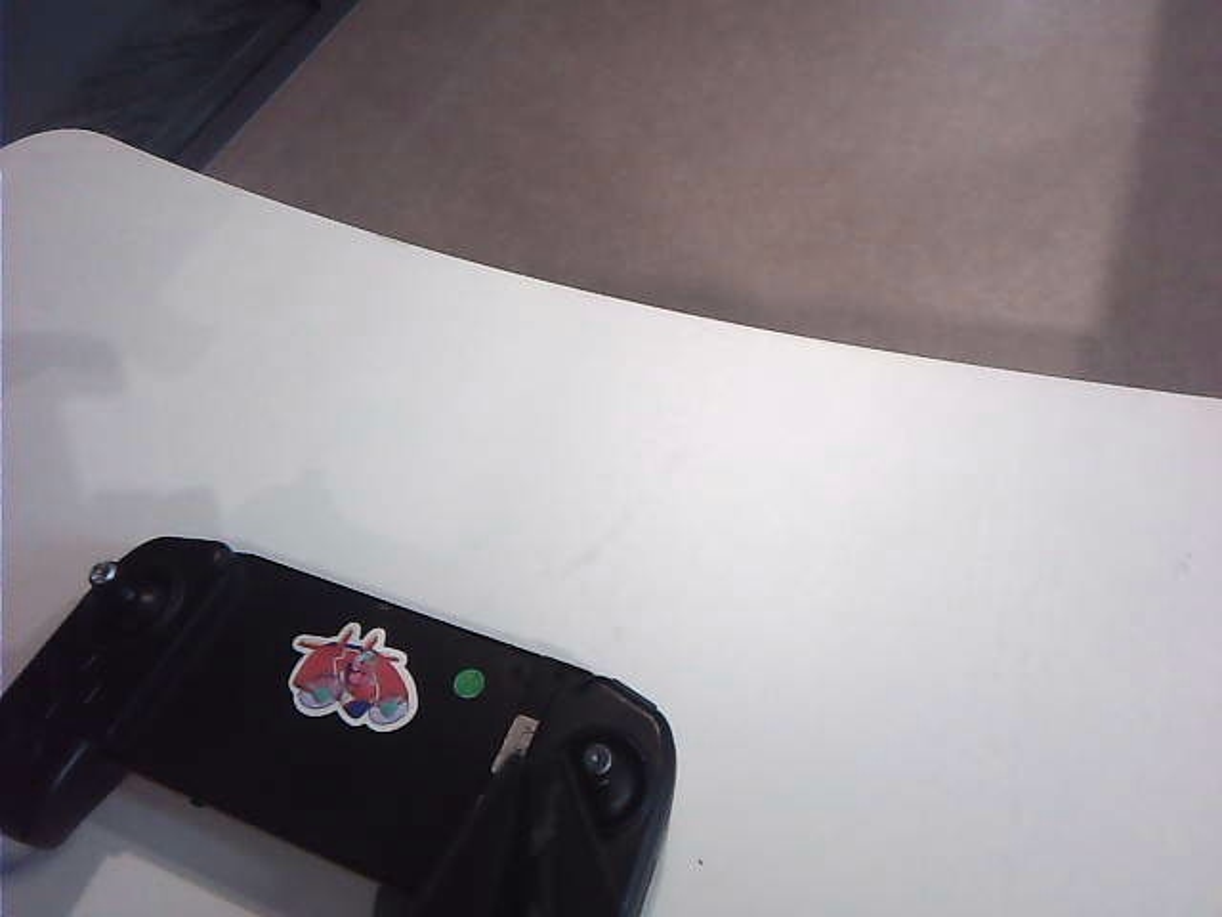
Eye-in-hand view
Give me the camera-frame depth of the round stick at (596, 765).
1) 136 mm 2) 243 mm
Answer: 2) 243 mm
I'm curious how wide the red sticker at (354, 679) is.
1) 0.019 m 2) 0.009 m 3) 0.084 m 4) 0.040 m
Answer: 4) 0.040 m
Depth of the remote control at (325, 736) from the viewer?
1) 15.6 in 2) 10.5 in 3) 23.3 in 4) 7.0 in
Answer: 2) 10.5 in
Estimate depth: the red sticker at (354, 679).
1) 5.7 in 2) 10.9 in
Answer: 2) 10.9 in
